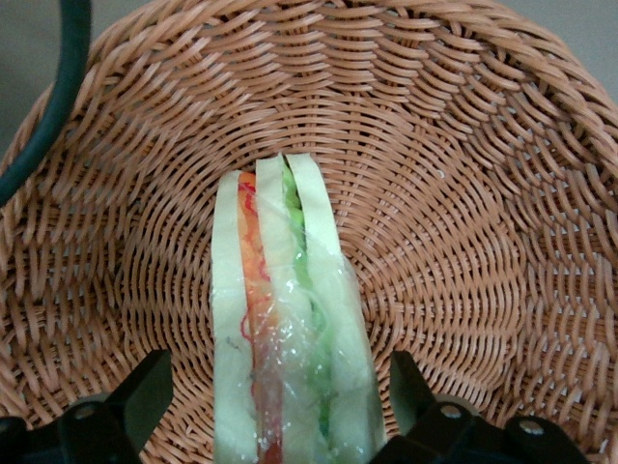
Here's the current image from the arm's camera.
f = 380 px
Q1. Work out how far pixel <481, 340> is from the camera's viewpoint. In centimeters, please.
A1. Around 19.7 centimeters.

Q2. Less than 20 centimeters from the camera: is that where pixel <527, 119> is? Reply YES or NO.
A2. YES.

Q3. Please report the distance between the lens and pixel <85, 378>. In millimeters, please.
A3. Around 188 millimeters.

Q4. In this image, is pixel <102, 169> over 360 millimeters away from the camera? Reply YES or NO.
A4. NO.

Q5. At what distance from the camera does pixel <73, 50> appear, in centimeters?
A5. Around 12.6 centimeters.

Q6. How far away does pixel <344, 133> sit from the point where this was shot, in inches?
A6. Around 7.2 inches.

